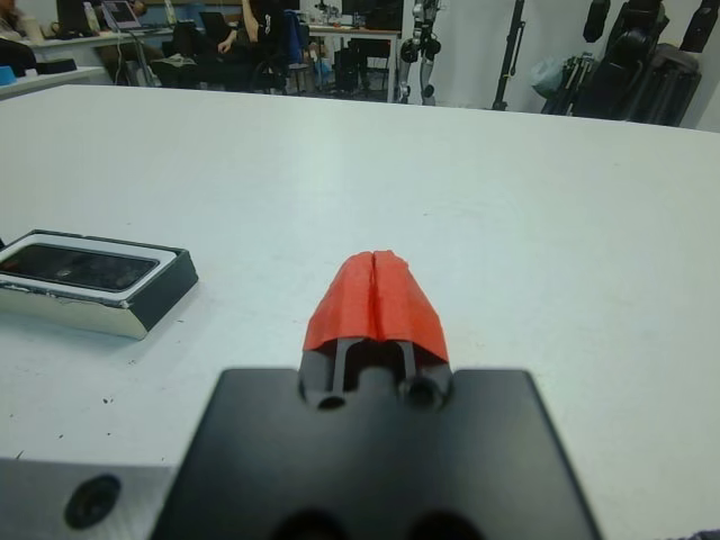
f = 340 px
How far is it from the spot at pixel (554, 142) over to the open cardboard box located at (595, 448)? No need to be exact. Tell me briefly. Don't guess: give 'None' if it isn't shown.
None

Where in the image do you see the box, and how far from the camera (in m)? Don't guess: give 'None' if it isn't shown.
(159, 295), 0.17 meters

